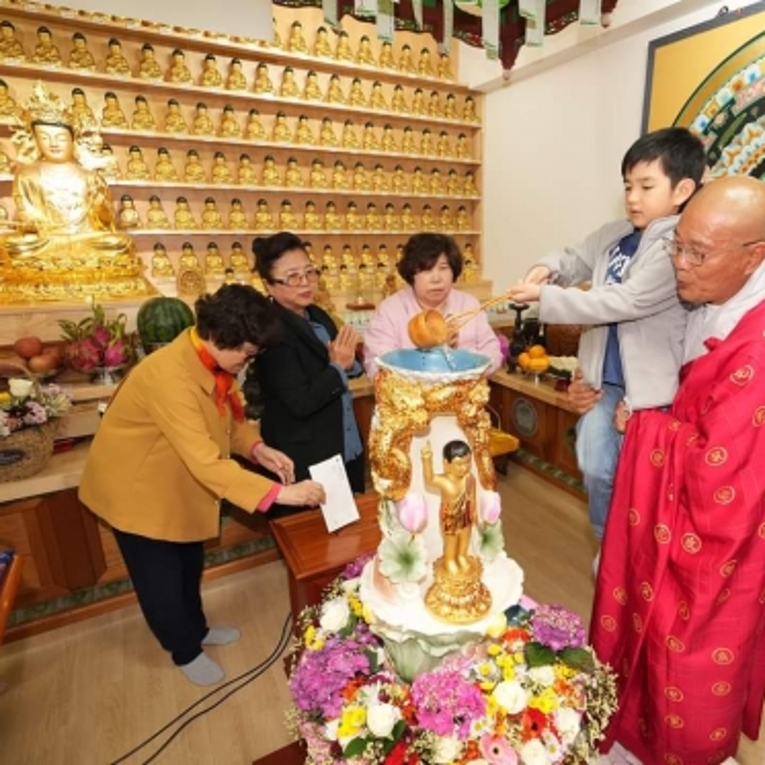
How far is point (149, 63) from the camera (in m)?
3.96
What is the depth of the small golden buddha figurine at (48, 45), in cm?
364.6
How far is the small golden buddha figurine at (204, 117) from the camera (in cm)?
418.8
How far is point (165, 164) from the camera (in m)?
4.13
